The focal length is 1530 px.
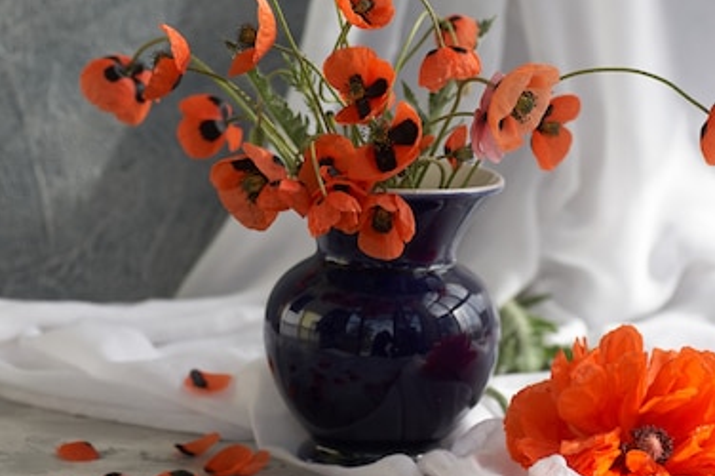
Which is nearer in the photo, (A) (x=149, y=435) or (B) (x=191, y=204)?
(A) (x=149, y=435)

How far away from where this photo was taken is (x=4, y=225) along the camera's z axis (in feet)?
5.88

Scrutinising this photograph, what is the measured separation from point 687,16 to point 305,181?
79cm

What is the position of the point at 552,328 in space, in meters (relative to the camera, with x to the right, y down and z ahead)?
(0.21, 0.10, 1.69)

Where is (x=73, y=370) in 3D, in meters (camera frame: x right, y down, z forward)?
(-0.28, 0.13, 1.54)

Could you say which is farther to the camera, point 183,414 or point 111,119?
point 111,119

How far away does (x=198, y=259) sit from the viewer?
1.85 metres

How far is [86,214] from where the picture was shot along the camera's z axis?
71.3 inches

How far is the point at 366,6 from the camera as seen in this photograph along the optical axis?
119 cm

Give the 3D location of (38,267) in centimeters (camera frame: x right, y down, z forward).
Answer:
(-38, 3, 181)

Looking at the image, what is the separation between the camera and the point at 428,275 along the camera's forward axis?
4.23 feet

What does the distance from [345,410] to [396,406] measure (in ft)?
0.14

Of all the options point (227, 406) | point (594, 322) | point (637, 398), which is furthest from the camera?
point (594, 322)

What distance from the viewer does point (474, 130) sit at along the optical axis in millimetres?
1175

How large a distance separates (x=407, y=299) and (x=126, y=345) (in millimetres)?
402

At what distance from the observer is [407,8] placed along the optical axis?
1.77 m

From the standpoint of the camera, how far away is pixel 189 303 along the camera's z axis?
1.74 metres

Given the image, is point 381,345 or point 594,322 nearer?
point 381,345

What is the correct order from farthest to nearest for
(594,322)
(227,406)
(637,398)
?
(594,322), (227,406), (637,398)

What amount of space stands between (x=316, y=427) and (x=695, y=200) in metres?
0.70

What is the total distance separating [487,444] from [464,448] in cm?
3

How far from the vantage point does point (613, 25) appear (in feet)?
5.69

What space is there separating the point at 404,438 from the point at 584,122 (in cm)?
61
